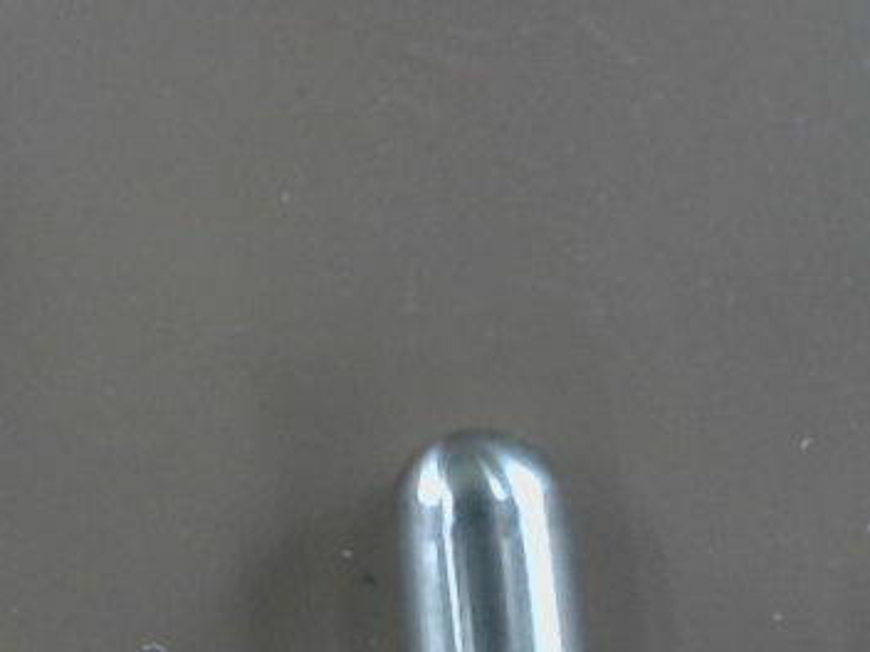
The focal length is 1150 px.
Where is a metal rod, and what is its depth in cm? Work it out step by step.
Pixel: (485, 547)
Endpoints: (409, 641), (576, 626)
Size in the image = √((576 - 409)² + (641 - 626)²) = 168 px
Actual size ≈ 2.4 cm
Depth = focal length · actual size / size in the image = 1150 · 2.4 / 168 = 16.4 cm
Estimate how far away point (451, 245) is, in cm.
17.3
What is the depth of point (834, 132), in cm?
17.1
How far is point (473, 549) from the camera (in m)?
0.159
